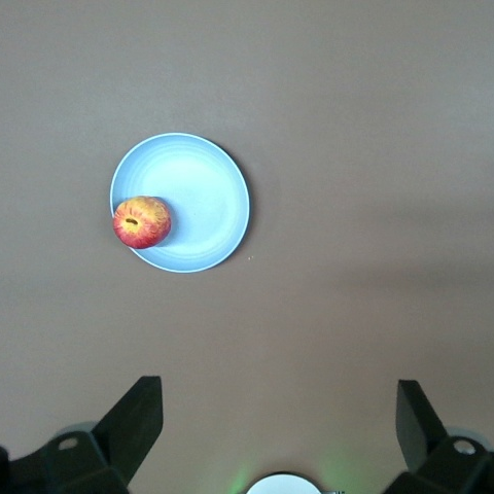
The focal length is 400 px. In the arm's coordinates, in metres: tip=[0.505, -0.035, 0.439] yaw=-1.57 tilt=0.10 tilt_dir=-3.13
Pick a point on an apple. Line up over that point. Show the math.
Apple: at (141, 220)
Spot straight below the gripper: (298, 238)
Gap right in the picture: about -0.209 m
Gap up in the picture: about 0.037 m
Picture right, in the arm's axes = (cos(yaw), sin(yaw)) = (cos(-1.57), sin(-1.57)) = (0.001, -1.000)
Picture up, in the arm's axes = (-sin(yaw), cos(yaw)) = (1.000, 0.001)
Move = gap right * picture right + gap up * picture up = -0.209 * (0.001, -1.000) + 0.037 * (1.000, 0.001) = (0.037, 0.209) m
Goal = tip + move = (0.505, -0.035) + (0.037, 0.209) = (0.542, 0.174) m
Length of the move = sqrt(0.037^2 + 0.209^2) = 0.212 m
Already lined up (within 0.02 m)? 0.212 >= 0.02, so no
